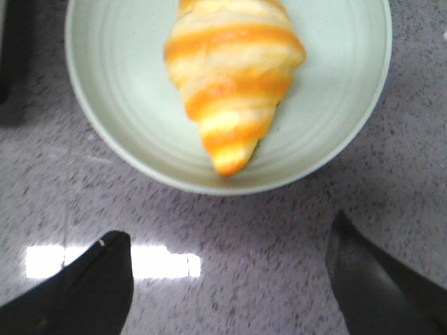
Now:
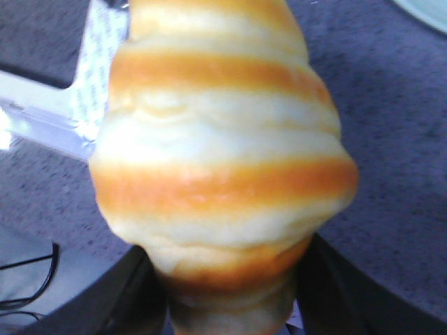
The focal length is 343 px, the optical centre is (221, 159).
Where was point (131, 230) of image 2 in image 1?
moved
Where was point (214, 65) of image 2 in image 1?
out of view
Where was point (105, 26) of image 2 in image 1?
out of view
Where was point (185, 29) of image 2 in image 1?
out of view
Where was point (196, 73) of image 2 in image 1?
out of view
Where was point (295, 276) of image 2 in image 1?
on the gripper
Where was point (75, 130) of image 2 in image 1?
out of view
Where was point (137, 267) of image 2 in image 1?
on the gripper
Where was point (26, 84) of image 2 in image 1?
out of view
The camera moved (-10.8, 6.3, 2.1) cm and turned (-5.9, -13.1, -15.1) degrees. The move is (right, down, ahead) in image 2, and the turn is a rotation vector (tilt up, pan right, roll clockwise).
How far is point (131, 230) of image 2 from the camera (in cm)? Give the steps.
Same point in image 1: it moved, so can't triangulate
Estimated depth ≈ 8.3 cm
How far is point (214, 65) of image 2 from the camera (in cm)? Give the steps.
Same point in image 1: out of view, so can't triangulate
Estimated depth ≈ 7.8 cm
